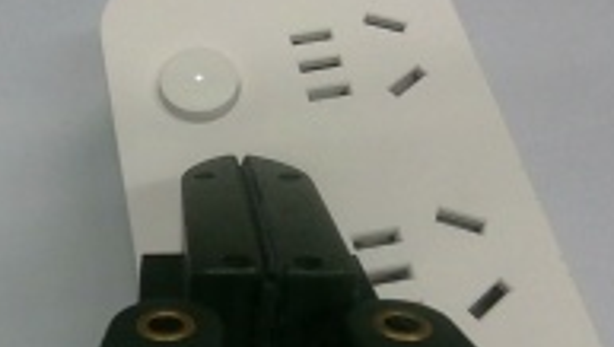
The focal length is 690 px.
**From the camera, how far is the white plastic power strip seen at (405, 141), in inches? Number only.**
4.9

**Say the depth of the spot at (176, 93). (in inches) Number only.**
4.9

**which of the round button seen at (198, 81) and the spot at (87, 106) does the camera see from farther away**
spot at (87, 106)

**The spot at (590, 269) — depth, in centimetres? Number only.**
15.2

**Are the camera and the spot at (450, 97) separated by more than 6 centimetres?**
Yes

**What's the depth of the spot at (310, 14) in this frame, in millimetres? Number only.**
139

